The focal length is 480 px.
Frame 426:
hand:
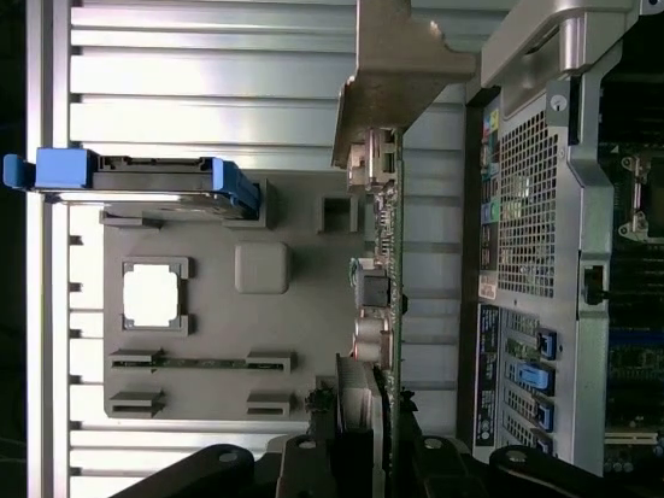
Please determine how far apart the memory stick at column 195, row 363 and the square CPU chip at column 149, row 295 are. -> 6.6 cm
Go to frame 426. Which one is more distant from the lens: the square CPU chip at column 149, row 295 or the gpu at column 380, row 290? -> The square CPU chip
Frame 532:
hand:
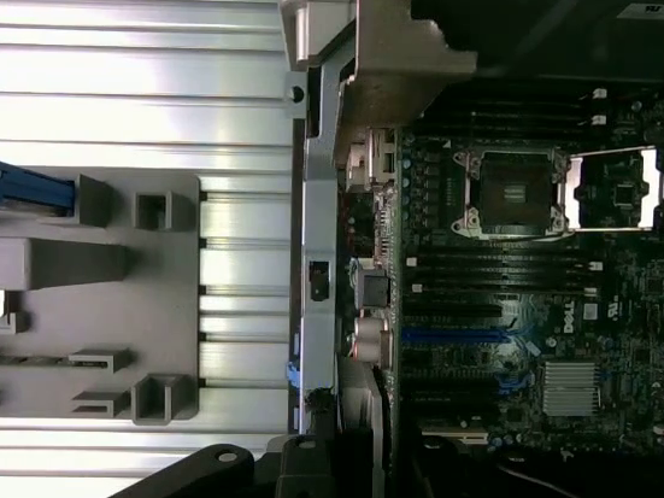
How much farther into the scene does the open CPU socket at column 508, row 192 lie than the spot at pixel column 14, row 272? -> 12.9 cm
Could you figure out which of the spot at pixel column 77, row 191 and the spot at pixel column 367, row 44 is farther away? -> The spot at pixel column 77, row 191
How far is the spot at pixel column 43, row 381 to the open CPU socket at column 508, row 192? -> 41.7 cm
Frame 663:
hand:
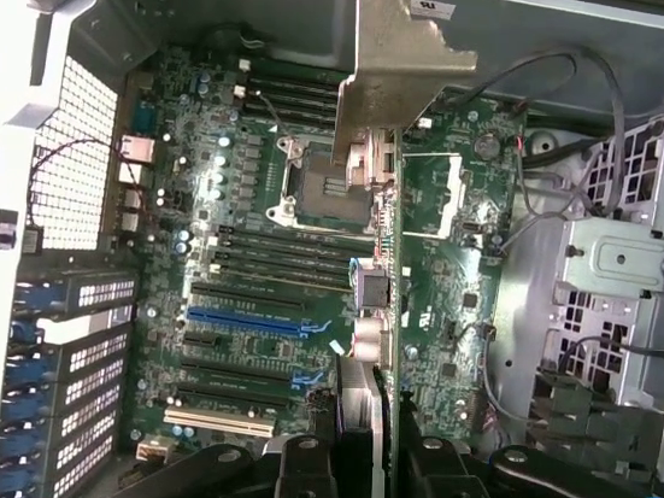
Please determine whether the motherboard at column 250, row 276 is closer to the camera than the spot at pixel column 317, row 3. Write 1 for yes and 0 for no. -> 0
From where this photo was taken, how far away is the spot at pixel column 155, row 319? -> 37.6 cm
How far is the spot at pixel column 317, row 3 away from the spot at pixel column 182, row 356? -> 27.2 cm
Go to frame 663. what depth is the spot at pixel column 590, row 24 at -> 25.8 cm
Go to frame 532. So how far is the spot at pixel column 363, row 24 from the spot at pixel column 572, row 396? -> 37.8 cm
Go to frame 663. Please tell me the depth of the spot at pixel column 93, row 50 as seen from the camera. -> 28.6 cm
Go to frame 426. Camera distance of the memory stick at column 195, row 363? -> 38.0 cm
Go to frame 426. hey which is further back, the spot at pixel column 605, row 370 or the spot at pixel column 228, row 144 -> The spot at pixel column 228, row 144
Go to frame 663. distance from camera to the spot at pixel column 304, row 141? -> 37.9 cm
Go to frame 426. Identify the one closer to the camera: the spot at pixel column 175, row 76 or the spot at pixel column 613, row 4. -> The spot at pixel column 613, row 4
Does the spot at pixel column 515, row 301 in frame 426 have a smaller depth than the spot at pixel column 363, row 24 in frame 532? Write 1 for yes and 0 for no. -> 0
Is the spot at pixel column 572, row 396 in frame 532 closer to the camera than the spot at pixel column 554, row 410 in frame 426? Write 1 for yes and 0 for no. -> 0
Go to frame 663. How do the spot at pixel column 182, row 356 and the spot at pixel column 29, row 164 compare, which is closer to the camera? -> The spot at pixel column 29, row 164
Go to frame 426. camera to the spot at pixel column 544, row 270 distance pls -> 27.6 cm
